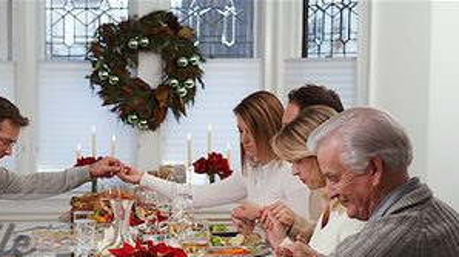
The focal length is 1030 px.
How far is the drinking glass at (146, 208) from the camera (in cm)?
405.5
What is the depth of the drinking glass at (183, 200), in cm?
373.6
